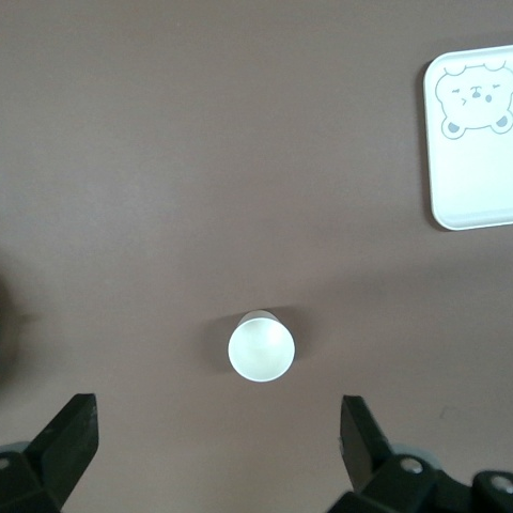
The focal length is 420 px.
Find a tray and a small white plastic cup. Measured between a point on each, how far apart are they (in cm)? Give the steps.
Tray: pixel (503, 107), depth ≈ 52.5 cm
Small white plastic cup: pixel (261, 347), depth ≈ 49.2 cm
Gap in the image plane ≈ 43.2 cm
Depth gap = 52.5 − 49.2 = 3.3 cm
Distance = √(gap in the image plane² + depth gap²) = √(43.2² + 3.3²) = 43.3 cm
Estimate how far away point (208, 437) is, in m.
0.58
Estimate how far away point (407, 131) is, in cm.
53.1
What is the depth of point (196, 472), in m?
0.59
